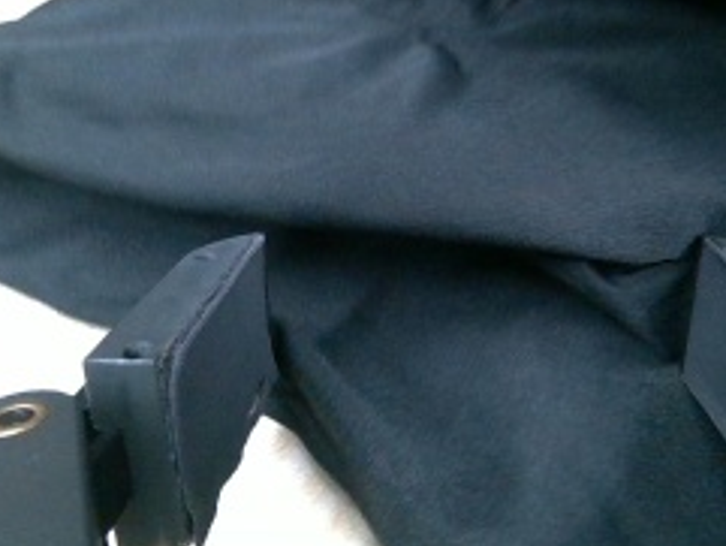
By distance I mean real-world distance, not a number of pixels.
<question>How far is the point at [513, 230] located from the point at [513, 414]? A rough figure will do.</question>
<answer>3 cm</answer>
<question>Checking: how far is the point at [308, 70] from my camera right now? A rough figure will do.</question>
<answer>12 cm</answer>
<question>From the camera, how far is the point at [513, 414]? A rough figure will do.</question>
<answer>10 cm</answer>
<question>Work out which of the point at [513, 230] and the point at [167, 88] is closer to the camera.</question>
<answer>the point at [513, 230]</answer>
